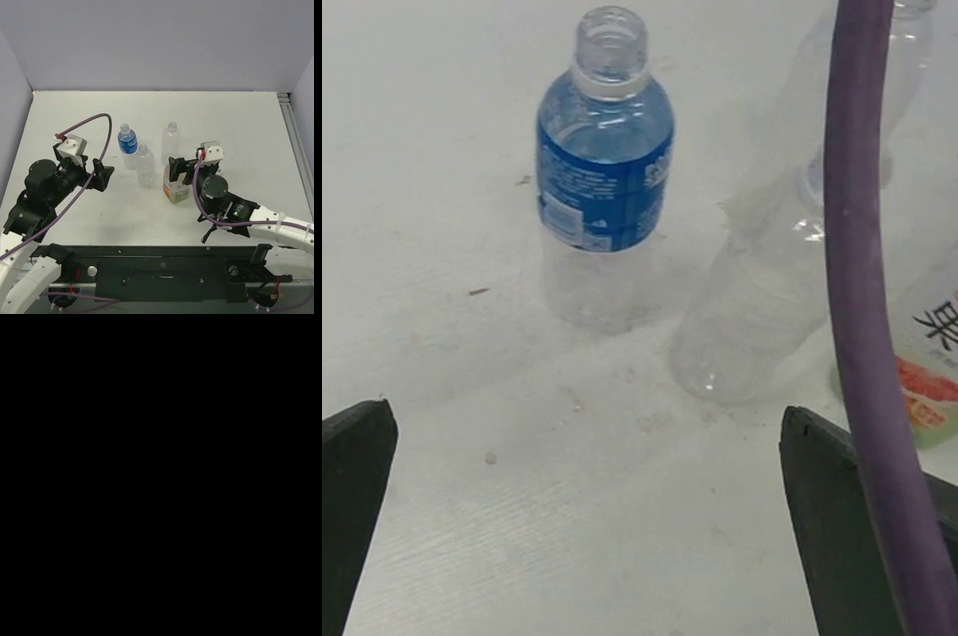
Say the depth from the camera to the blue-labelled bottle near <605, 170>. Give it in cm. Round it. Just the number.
27
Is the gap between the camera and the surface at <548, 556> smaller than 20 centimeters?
No
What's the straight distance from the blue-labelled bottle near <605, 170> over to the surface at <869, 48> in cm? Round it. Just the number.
20
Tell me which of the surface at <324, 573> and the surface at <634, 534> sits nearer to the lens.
surface at <324, 573>
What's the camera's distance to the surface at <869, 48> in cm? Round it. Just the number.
8
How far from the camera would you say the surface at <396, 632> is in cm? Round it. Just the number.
33
